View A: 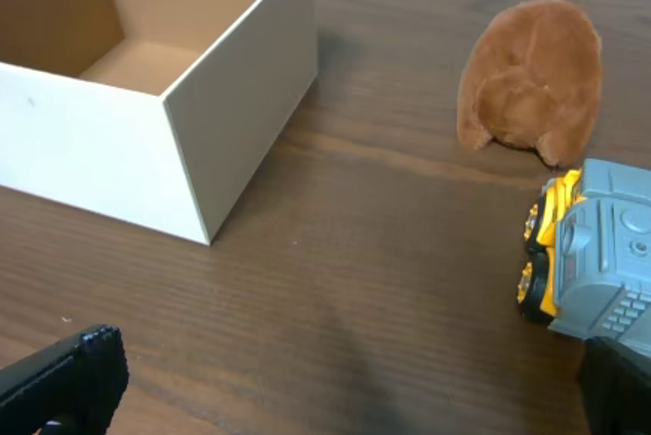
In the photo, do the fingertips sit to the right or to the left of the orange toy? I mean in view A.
left
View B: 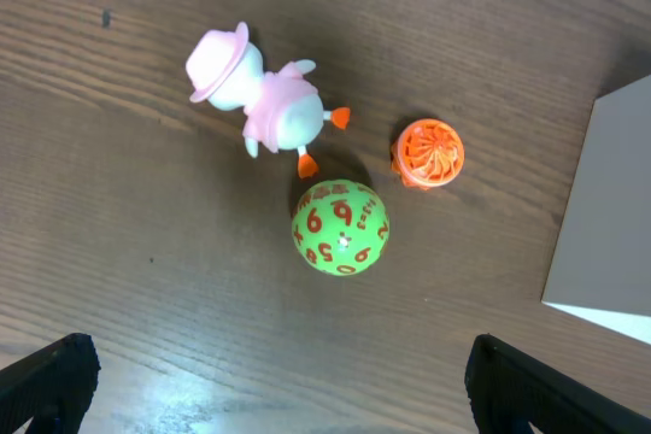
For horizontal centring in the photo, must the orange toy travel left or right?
left
